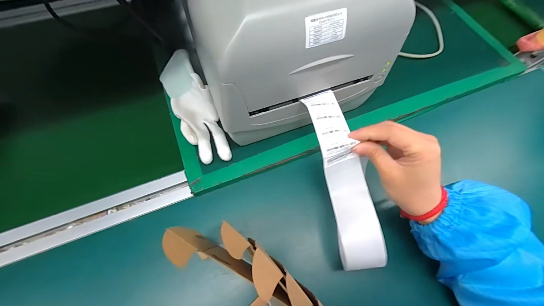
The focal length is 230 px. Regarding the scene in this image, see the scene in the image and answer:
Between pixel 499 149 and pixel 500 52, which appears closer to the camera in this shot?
pixel 500 52

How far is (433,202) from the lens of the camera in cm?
22.7

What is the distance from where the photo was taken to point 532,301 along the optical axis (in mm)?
208

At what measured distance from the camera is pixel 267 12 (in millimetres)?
182

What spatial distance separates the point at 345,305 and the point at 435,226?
0.465ft

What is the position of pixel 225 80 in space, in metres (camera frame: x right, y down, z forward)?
(-0.040, -0.063, 0.198)

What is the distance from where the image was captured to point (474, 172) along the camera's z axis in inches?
23.15

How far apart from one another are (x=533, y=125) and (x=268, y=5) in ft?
1.994

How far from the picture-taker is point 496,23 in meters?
0.497

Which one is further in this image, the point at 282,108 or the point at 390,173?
the point at 282,108

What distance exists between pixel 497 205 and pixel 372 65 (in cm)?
18.4

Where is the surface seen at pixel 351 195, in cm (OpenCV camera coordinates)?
(9.2, 4.9, 26.3)

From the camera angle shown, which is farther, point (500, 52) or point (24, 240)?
point (500, 52)

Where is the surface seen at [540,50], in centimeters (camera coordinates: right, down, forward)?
(46.6, -17.7, 39.6)

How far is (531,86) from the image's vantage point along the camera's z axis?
448 mm

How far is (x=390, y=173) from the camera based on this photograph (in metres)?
0.234

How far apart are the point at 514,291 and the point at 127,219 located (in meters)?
0.430

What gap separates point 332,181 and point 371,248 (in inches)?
3.21

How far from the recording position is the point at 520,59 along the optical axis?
0.418 meters

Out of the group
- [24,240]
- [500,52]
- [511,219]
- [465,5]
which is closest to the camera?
[511,219]

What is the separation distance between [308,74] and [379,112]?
19.1 cm

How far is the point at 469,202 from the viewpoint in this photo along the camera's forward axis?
8.78 inches

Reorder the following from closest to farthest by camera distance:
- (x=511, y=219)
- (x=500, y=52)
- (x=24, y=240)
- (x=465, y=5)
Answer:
(x=511, y=219), (x=24, y=240), (x=500, y=52), (x=465, y=5)
